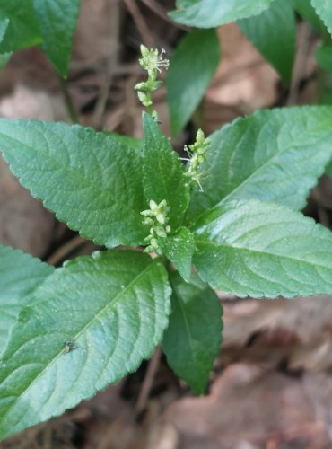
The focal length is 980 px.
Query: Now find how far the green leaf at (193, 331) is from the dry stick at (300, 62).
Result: 17.2 centimeters
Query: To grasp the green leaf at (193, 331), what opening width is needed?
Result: 1.6 centimeters
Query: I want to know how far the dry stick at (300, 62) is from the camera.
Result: 41.4 centimeters
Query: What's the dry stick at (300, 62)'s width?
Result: 0.4 centimeters
